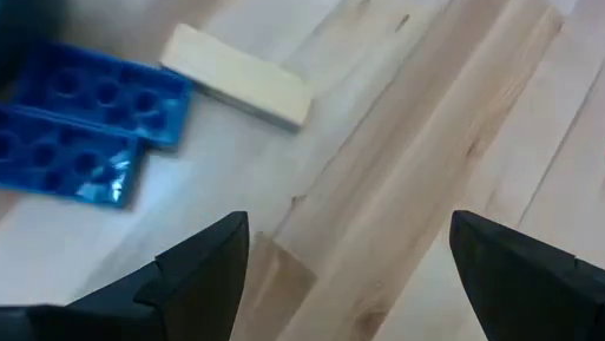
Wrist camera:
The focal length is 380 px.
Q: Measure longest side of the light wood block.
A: 0.076 m
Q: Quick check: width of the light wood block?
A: 0.027 m
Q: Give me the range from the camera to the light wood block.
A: 0.191 m
